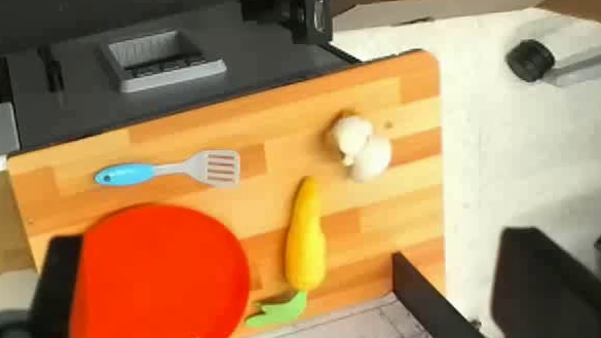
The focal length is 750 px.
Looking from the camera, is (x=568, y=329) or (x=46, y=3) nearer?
(x=568, y=329)

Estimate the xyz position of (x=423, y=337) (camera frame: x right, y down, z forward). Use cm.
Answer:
(12.0, 16.9, 78.6)

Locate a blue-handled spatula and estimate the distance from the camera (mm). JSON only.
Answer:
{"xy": [167, 171], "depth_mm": 660}

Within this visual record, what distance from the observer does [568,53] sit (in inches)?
71.58

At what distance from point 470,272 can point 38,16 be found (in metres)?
1.675

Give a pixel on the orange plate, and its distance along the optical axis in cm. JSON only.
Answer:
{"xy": [167, 289], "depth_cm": 70.5}

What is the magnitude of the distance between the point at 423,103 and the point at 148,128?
276mm

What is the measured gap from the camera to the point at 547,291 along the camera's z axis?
0.154 meters

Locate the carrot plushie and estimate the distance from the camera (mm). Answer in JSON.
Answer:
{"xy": [307, 242], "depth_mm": 742}

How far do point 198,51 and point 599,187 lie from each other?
1451mm

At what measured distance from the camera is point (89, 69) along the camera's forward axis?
0.825 m

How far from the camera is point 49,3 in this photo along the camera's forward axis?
44.0 centimetres

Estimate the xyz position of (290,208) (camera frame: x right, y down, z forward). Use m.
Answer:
(-0.011, 0.038, 0.739)

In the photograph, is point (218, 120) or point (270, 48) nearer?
point (218, 120)

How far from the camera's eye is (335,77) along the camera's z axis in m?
0.710

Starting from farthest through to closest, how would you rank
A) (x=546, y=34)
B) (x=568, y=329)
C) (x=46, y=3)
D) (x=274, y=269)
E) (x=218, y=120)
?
(x=546, y=34) → (x=274, y=269) → (x=218, y=120) → (x=46, y=3) → (x=568, y=329)

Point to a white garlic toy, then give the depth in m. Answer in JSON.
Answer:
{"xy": [363, 146], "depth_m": 0.730}

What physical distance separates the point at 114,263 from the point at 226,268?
110 mm

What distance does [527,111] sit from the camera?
6.037 ft

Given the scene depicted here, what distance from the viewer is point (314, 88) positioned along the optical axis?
0.703m

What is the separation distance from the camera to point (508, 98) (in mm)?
1806
